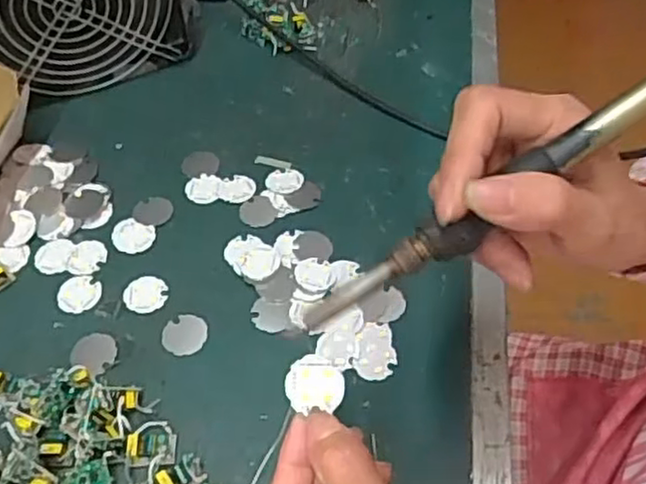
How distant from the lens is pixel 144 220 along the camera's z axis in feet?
1.423

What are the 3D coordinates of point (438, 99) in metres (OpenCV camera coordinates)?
(0.087, -0.107, 0.499)

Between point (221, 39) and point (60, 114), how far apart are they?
137mm

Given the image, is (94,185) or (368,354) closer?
(368,354)

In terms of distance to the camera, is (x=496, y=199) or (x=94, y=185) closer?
(x=496, y=199)

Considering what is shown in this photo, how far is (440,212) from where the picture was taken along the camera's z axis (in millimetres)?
242

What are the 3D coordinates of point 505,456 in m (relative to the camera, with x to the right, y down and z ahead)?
(0.094, 0.109, 0.347)

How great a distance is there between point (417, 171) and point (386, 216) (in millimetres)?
45

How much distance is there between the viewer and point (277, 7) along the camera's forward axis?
549 millimetres

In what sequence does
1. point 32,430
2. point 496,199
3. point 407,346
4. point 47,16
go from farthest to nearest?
point 47,16 → point 407,346 → point 32,430 → point 496,199

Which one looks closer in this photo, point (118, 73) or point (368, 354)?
point (368, 354)

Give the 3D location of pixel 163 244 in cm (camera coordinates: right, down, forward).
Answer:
(-9.8, 0.1, 42.4)

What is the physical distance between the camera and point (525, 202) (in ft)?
0.771

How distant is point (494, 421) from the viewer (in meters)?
0.357

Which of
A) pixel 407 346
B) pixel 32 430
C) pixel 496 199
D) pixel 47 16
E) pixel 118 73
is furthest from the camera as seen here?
pixel 118 73

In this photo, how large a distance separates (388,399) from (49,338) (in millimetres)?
192

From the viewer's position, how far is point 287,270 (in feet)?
1.345

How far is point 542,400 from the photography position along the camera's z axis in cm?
48.8

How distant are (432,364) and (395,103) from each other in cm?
20.8

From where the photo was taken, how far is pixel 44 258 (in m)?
0.418

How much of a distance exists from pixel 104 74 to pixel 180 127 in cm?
7.4

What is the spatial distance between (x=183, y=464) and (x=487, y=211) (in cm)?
20.0

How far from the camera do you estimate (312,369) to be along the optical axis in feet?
0.929
